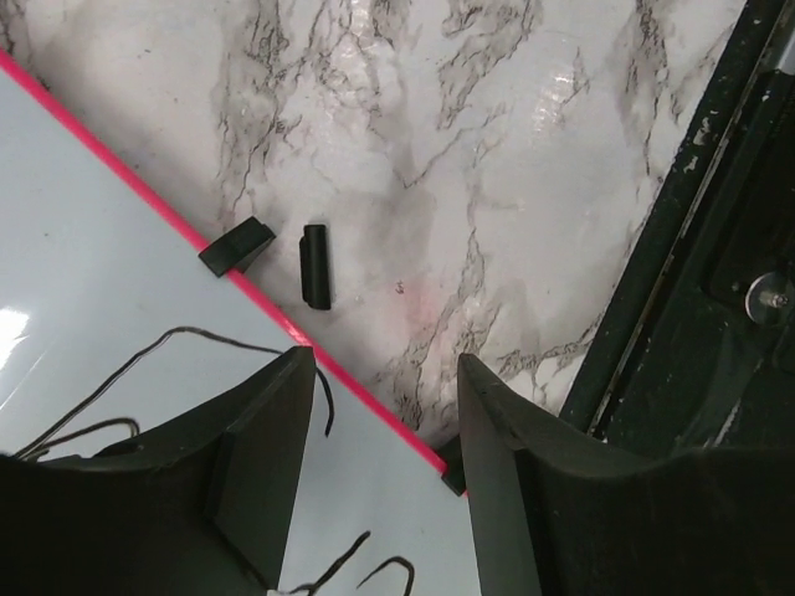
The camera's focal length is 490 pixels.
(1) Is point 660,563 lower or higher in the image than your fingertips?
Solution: lower
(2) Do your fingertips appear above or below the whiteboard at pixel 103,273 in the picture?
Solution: below
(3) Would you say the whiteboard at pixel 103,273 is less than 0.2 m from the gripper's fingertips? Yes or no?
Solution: yes
